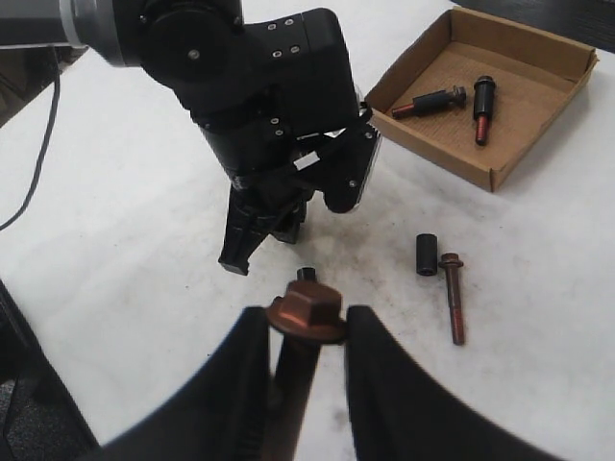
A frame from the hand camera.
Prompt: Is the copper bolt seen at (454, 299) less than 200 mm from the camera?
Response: no

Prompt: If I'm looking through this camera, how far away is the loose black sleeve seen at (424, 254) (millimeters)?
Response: The camera is 411 mm from the loose black sleeve seen at (424, 254).

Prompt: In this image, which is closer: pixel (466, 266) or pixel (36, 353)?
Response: That would be pixel (466, 266).

